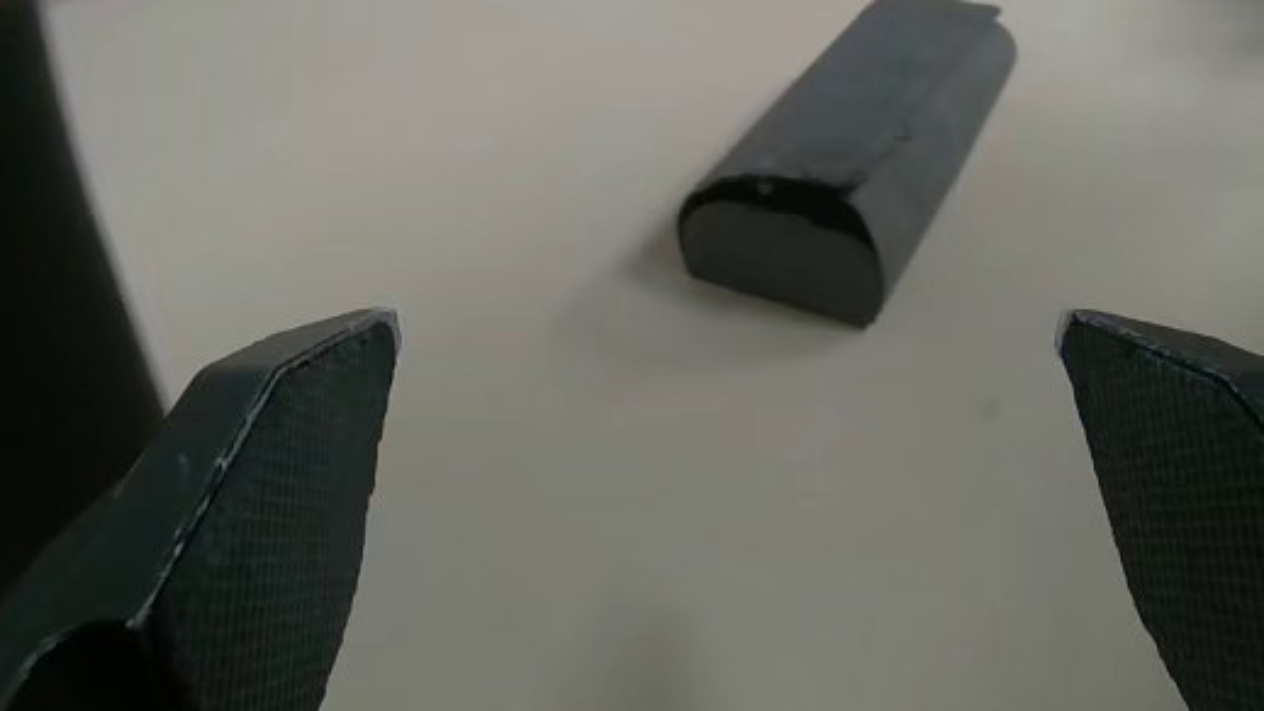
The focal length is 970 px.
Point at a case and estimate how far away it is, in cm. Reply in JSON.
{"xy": [848, 159], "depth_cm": 26.0}
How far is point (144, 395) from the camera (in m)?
0.182
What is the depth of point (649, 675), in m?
0.175
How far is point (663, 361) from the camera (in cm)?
24.6
